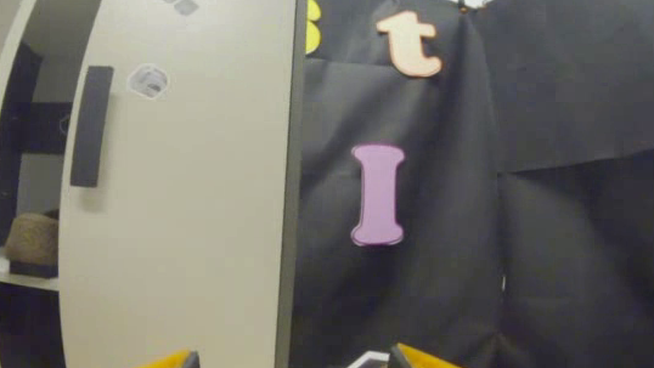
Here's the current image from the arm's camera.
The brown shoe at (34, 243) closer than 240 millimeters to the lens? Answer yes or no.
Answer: no
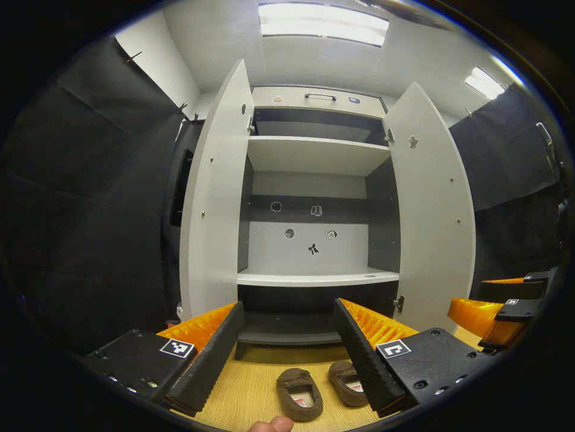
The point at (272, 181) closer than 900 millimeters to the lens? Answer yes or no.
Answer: yes
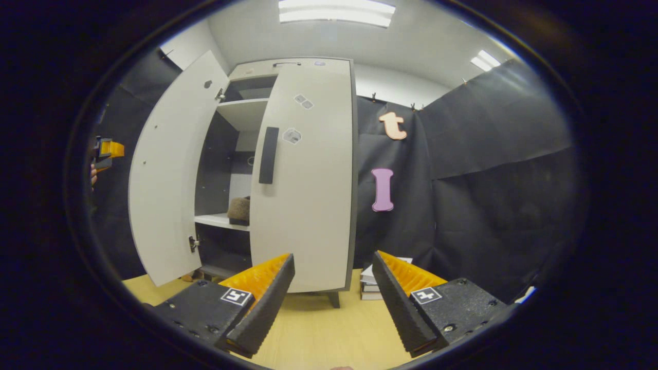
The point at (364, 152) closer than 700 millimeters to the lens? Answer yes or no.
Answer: no
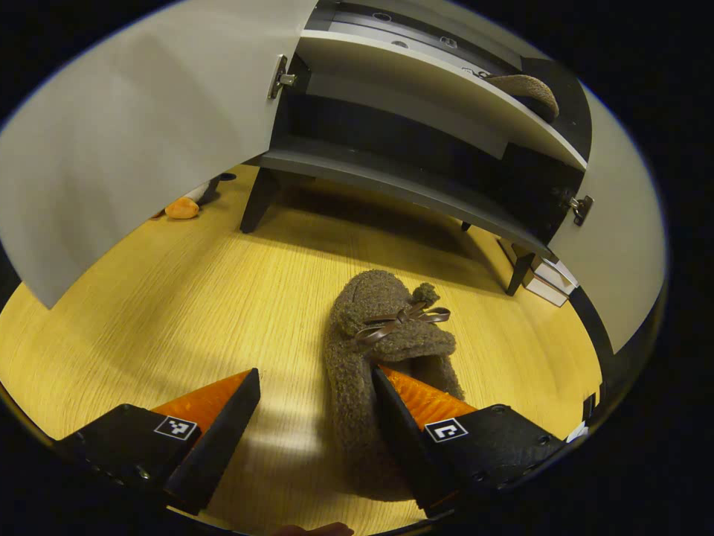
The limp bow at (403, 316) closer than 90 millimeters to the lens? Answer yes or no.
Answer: no
